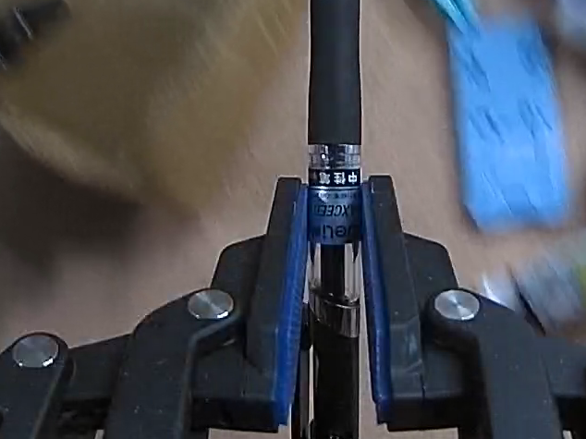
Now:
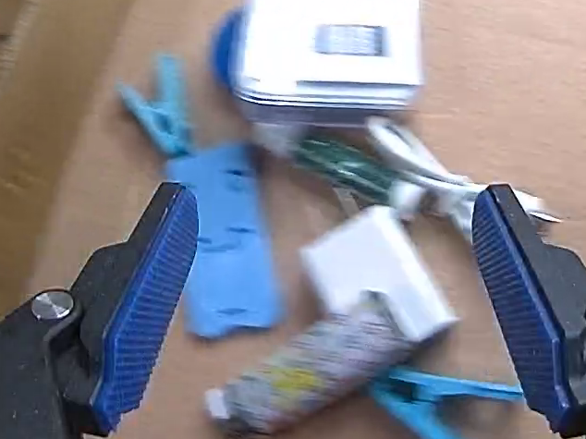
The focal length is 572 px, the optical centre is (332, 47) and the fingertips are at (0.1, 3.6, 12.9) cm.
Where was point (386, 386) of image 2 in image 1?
out of view
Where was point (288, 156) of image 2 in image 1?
out of view
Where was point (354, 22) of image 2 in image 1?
out of view
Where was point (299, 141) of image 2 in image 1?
out of view
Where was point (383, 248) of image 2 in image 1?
out of view
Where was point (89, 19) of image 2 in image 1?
out of view
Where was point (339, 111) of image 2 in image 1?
out of view
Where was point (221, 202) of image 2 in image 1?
[516, 82]
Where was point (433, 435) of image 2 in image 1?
out of view
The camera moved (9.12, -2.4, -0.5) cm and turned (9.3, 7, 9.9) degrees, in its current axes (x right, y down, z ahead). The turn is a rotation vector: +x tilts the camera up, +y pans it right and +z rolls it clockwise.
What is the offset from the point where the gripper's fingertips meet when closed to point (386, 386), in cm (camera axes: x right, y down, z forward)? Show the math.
Match in image 1: out of view, so can't triangulate
Depth ≈ 16.3 cm
Right of the camera ≈ 1.8 cm
Down from the camera ≈ 11.1 cm
Offset = (right, down, depth) - fingertips = (1.8, 11.1, 16.3) - (0.1, 3.6, 12.9) = (1.7, 7.5, 3.4) cm
Between the fingers? no
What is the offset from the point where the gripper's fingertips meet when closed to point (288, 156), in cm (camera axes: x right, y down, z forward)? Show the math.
Match in image 1: out of view, so can't triangulate
Depth ≈ 21.9 cm
Right of the camera = (x - centre x) · depth / focal length = (288 - 332) · 21.9 / 572 = -1.7 cm
Down from the camera = (y - centre y) · depth / focal length = (156 - 47) · 21.9 / 572 = 4.2 cm
Offset = (right, down, depth) - fingertips = (-1.7, 4.2, 21.9) - (0.1, 3.6, 12.9) = (-1.8, 0.6, 9.0) cm
Between the fingers? no
